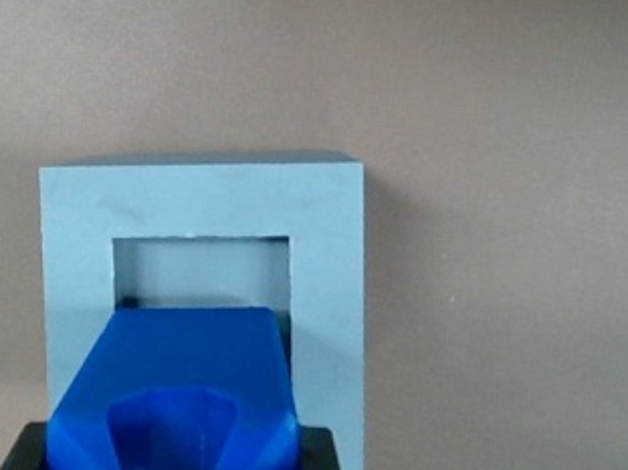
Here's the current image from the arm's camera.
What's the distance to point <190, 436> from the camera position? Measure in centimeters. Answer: Depth: 15.4 cm.
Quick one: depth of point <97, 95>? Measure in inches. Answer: That's 11.3 in.
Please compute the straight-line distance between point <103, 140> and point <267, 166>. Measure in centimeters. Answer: Just about 10.1 cm.
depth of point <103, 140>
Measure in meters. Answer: Looks like 0.287 m.
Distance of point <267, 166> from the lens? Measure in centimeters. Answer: It's roughly 21.4 cm from the lens.
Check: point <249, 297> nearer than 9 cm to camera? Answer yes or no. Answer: no
